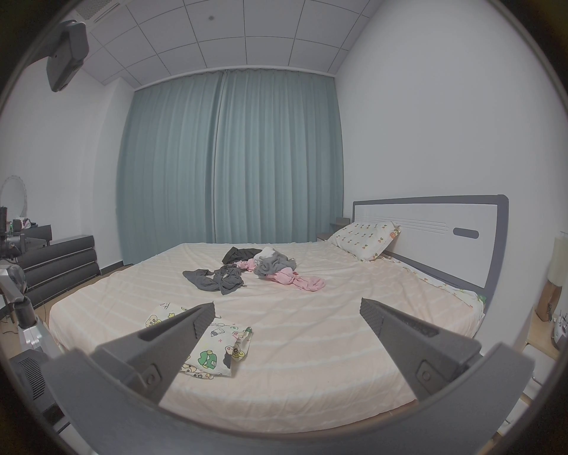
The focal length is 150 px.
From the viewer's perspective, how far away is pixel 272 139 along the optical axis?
175.3 centimetres

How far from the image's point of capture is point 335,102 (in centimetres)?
178.7

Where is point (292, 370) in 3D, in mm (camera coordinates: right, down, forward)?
(20, 322, 271)

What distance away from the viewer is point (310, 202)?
1.932 m

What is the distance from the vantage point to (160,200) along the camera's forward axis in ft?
5.517

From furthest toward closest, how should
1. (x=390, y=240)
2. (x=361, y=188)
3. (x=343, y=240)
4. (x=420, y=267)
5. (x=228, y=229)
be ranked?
(x=228, y=229) → (x=361, y=188) → (x=343, y=240) → (x=390, y=240) → (x=420, y=267)

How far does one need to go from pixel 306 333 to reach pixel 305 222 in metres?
1.620

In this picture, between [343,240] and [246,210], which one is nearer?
[343,240]

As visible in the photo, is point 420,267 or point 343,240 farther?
point 343,240

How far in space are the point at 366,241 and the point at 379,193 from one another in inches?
19.76

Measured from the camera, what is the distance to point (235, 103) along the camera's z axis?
163.1 cm

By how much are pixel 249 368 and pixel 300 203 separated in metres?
1.778

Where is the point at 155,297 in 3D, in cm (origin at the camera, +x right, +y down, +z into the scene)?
(-54.8, 29.6, 50.4)

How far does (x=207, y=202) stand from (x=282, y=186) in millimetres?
948

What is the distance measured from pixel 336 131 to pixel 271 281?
2100 mm

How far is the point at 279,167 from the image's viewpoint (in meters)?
1.812

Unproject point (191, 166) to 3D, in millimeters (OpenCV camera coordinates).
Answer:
(-1163, -777, 1674)

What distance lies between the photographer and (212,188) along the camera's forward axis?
174.3 centimetres

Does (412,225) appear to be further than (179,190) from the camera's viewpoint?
No

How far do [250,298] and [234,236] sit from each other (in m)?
1.366

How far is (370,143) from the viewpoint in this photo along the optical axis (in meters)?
1.277

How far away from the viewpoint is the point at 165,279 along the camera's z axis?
674mm

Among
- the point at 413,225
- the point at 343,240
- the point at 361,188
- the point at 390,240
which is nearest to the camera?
the point at 413,225
